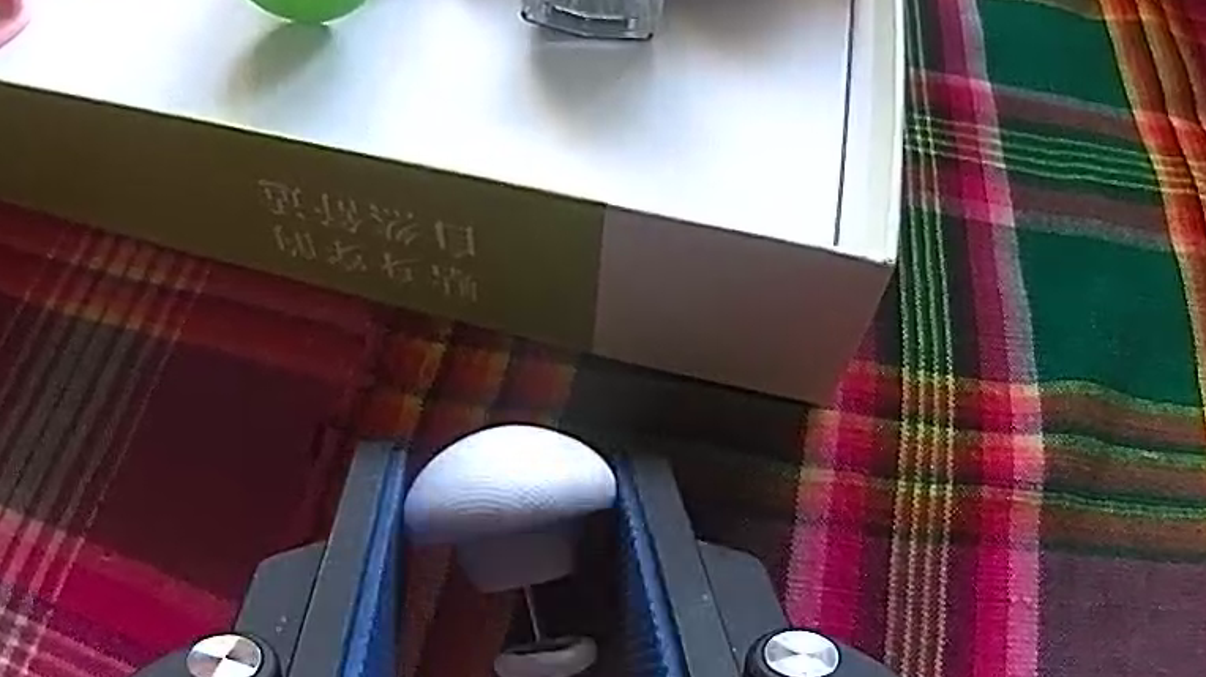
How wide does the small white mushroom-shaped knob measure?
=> My estimate is 2.0 centimeters.
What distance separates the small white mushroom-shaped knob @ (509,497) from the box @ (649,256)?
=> Straight line: 3.6 centimeters.
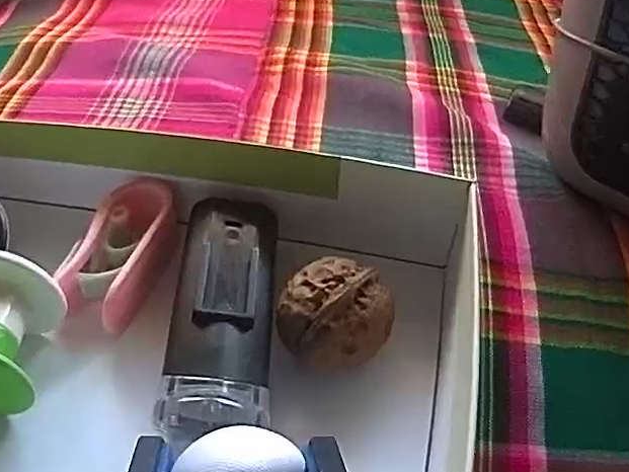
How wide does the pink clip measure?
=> My estimate is 2.5 centimeters.
